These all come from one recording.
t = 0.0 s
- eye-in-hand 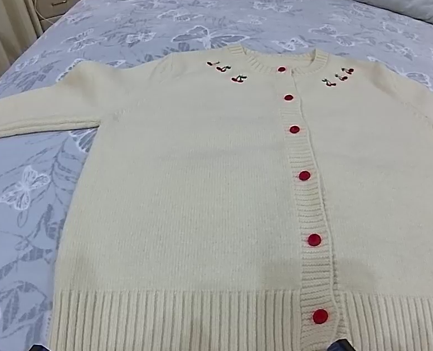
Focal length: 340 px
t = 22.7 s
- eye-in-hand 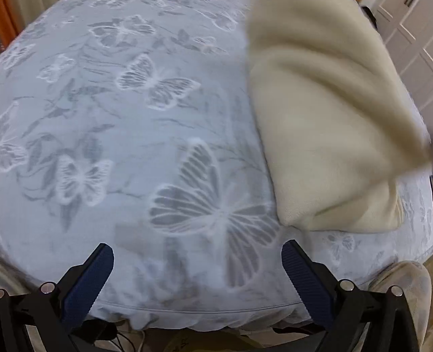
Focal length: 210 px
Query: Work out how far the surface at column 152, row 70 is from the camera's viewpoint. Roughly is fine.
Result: The surface at column 152, row 70 lies at roughly 26 cm from the camera.
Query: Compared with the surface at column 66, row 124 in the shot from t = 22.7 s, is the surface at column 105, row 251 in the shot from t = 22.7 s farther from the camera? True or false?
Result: false
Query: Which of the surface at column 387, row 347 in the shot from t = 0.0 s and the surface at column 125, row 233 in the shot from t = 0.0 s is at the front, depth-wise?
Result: Looking at the surface at column 387, row 347 in the shot from t = 0.0 s and the surface at column 125, row 233 in the shot from t = 0.0 s, the camera sits closer to the surface at column 387, row 347 in the shot from t = 0.0 s.
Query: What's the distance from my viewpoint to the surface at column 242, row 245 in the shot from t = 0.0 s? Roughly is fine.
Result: The distance between the lens and the surface at column 242, row 245 in the shot from t = 0.0 s is 30 cm.
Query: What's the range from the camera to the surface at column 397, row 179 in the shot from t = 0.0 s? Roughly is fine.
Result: The scene depth at the surface at column 397, row 179 in the shot from t = 0.0 s is 36 cm.
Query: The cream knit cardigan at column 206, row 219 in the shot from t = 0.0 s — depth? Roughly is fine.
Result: The cream knit cardigan at column 206, row 219 in the shot from t = 0.0 s lies at roughly 32 cm from the camera.
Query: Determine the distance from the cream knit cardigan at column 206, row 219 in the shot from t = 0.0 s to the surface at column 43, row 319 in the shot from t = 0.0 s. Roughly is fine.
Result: Measured in 3D, the distance from the cream knit cardigan at column 206, row 219 in the shot from t = 0.0 s to the surface at column 43, row 319 in the shot from t = 0.0 s is 18 cm.
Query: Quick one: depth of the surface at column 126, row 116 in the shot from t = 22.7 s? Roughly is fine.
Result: The z-distance from the camera to the surface at column 126, row 116 in the shot from t = 22.7 s is 23 cm.
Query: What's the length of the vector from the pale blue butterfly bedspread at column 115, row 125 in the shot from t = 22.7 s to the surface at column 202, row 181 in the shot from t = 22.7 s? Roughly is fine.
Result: In the real scene, the pale blue butterfly bedspread at column 115, row 125 in the shot from t = 22.7 s and the surface at column 202, row 181 in the shot from t = 22.7 s are separated by 12 cm, point to point.
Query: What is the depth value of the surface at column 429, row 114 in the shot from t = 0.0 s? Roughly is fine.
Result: The estimated depth of the surface at column 429, row 114 in the shot from t = 0.0 s from the camera is 48 cm.
